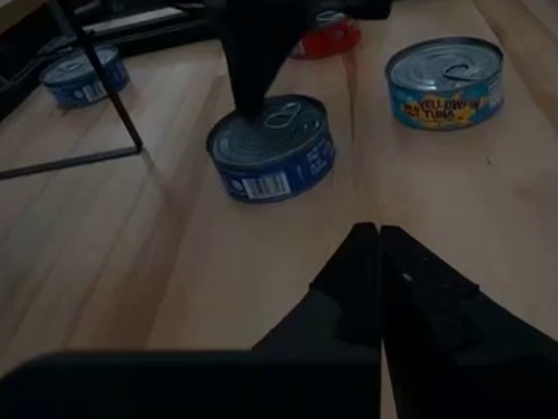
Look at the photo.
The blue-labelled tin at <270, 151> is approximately 2.9 inches in width.
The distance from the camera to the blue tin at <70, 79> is 19.7 inches.
